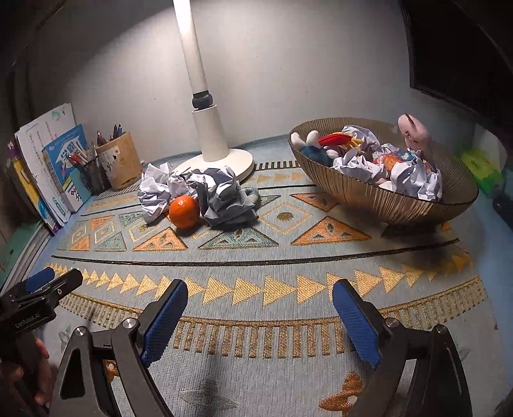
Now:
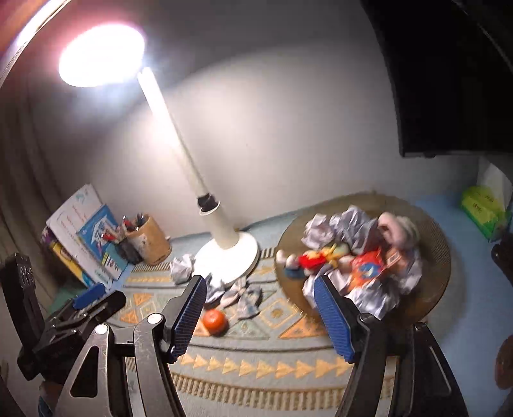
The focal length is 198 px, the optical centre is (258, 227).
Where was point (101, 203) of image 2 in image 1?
[76, 123]
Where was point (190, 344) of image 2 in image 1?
[154, 263]
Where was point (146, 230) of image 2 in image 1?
[121, 143]
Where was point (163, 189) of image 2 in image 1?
[150, 100]
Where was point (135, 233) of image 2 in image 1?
[107, 145]
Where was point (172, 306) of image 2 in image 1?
on the gripper
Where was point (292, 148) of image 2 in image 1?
[303, 67]
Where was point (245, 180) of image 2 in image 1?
[246, 92]
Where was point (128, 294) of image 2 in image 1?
[84, 222]
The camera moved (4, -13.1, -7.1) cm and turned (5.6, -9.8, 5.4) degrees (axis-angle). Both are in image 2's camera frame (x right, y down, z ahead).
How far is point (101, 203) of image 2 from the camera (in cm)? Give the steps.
Match in image 1: (76, 123)
Lens distortion: too large to triangulate
Depth ≈ 51.4 cm
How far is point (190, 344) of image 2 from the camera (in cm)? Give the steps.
Match in image 1: (154, 263)
Lens distortion: too large to triangulate
Depth ≈ 28.3 cm
